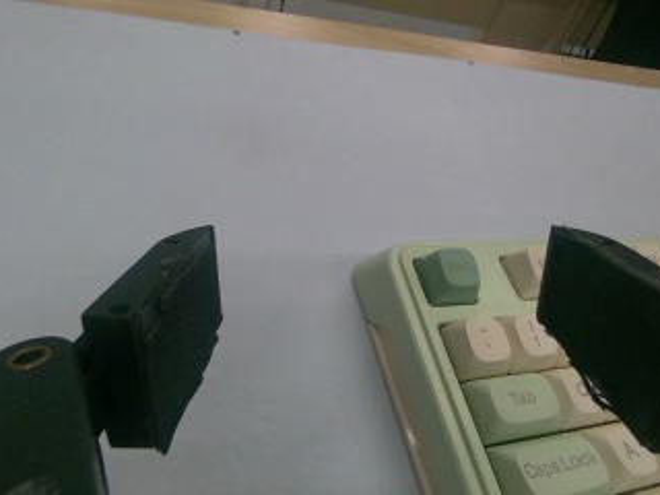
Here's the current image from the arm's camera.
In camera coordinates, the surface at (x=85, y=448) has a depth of 5 cm.
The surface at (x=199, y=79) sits 27 cm from the camera.
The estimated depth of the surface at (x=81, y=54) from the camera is 26 cm.
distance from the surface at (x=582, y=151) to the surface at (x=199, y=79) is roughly 27 cm
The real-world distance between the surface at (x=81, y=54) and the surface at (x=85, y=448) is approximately 28 cm.
